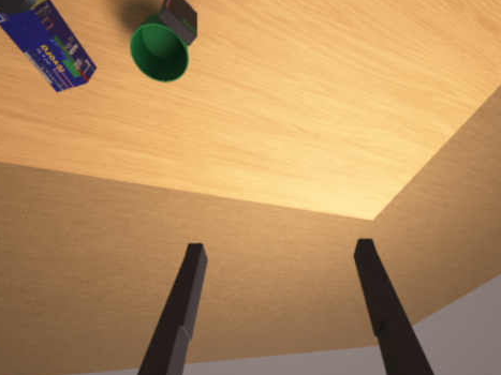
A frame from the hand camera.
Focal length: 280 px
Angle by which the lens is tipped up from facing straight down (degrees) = 44
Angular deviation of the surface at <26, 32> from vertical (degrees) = 90
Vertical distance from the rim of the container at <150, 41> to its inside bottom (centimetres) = 5.5
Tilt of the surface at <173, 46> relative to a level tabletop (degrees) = 0
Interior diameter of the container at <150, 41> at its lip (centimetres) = 5.6
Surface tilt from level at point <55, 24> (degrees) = 90
